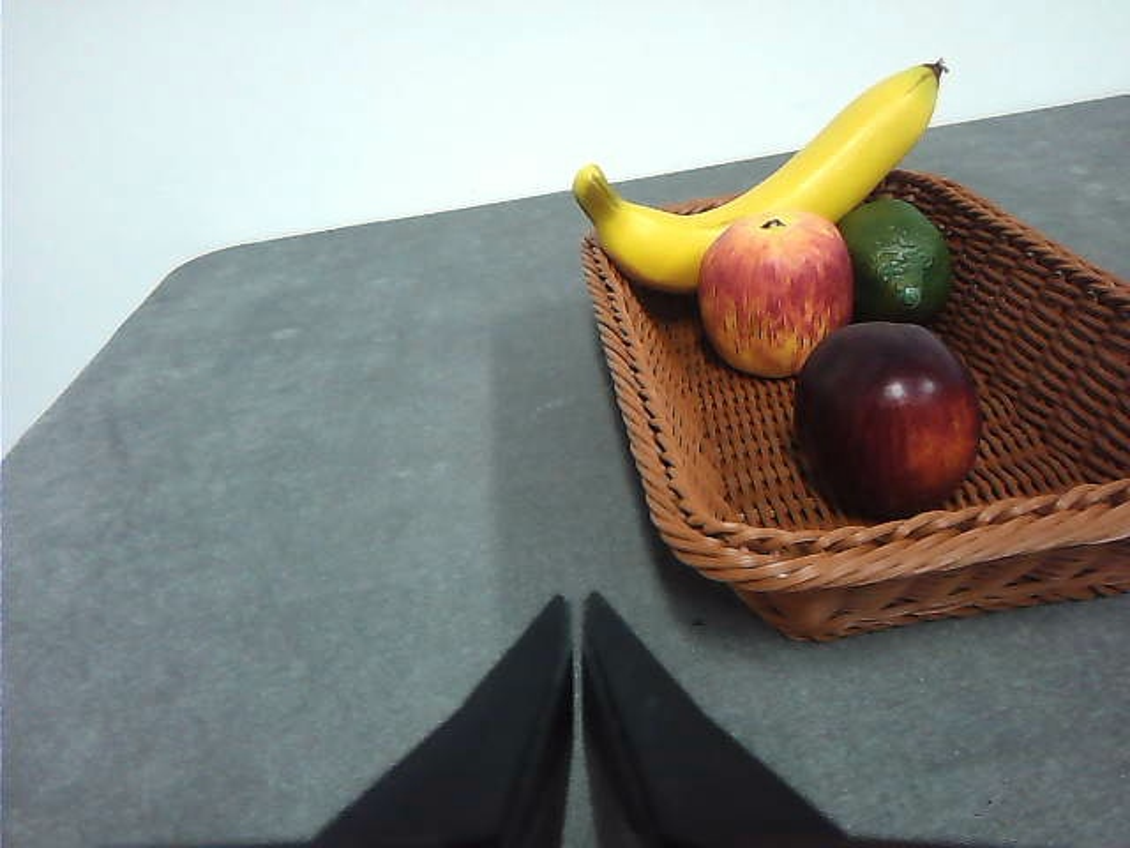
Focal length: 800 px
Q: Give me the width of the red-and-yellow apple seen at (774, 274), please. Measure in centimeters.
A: 6.7 cm
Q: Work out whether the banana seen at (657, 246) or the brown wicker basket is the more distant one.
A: the banana
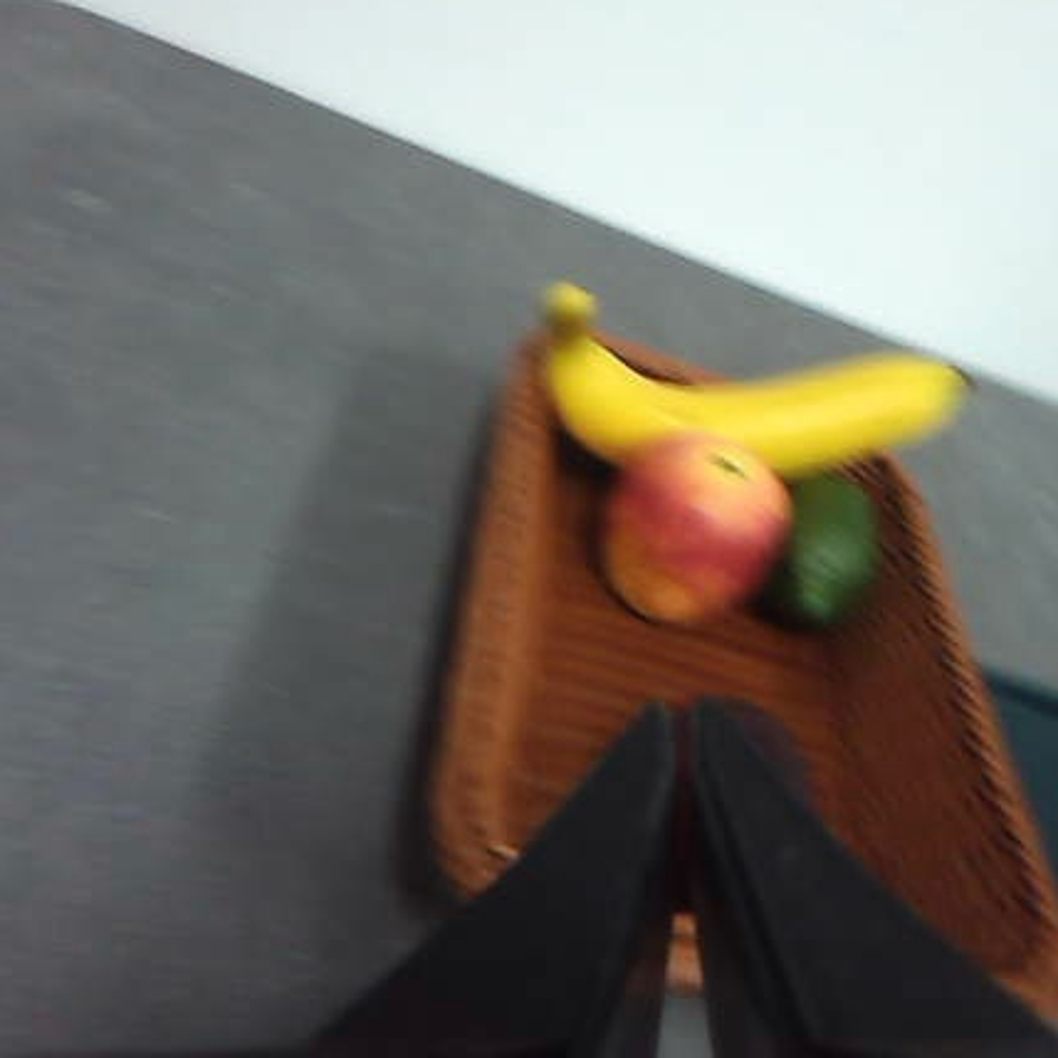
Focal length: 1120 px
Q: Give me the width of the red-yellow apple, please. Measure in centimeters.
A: 6.6 cm
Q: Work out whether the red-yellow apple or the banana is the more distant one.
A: the banana
